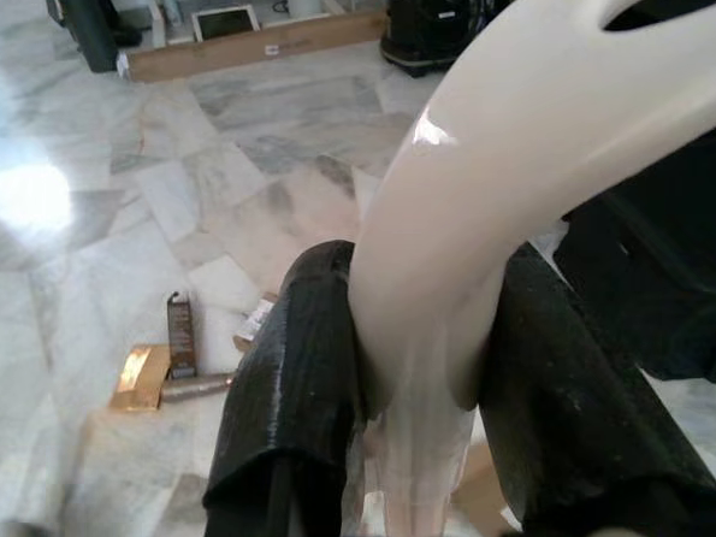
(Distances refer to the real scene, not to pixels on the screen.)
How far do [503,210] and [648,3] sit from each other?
1.65 inches

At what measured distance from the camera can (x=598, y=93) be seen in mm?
80

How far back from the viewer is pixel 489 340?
0.251 ft

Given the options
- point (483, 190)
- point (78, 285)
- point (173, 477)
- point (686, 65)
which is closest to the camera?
point (686, 65)

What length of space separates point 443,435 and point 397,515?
4.2 cm

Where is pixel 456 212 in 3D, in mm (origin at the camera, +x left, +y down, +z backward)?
(-20, -11, -98)

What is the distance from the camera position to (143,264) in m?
1.128

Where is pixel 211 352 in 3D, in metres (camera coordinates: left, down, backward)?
(0.290, 0.164, -0.950)

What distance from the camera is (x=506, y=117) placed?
8.9cm

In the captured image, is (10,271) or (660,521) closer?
(660,521)

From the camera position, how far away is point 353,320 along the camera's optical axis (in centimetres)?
7.4

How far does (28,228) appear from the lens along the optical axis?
1.240 meters

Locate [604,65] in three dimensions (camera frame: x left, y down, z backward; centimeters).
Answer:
(-4.1, -3.4, -8.0)

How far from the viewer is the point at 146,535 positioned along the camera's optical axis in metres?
0.742

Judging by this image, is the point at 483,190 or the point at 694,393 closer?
the point at 483,190

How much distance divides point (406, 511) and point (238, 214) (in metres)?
1.173

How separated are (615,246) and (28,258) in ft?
4.264

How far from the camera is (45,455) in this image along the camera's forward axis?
0.831 meters

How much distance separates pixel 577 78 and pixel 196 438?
0.880m

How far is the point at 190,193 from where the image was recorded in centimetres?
130.3

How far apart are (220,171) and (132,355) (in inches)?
24.25

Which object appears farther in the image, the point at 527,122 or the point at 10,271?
the point at 10,271

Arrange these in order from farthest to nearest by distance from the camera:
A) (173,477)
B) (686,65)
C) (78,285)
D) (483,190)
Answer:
(78,285)
(173,477)
(483,190)
(686,65)
